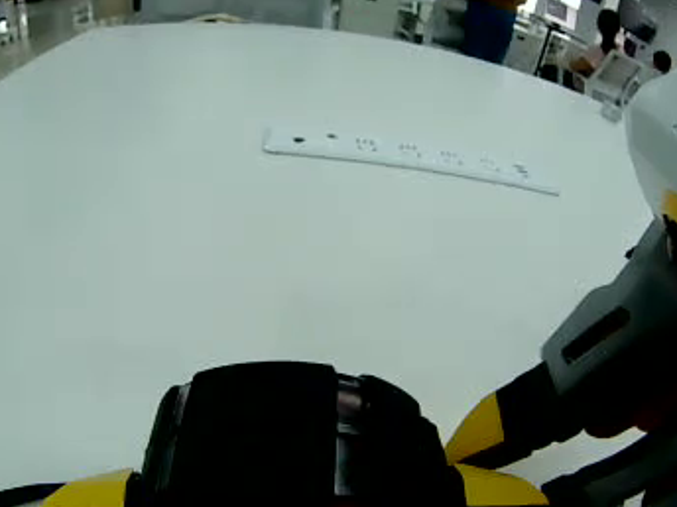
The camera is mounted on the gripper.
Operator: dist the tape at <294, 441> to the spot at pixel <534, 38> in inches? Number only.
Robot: 147.9
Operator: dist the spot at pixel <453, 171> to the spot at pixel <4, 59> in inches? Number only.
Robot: 172.0
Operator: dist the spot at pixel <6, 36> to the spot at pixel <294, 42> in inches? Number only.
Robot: 198.1
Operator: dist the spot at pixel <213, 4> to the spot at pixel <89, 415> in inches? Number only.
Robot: 37.4
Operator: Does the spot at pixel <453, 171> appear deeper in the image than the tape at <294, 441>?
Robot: Yes.
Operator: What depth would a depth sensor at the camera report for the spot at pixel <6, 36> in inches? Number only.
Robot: 127.5
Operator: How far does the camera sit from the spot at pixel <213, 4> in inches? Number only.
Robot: 32.3
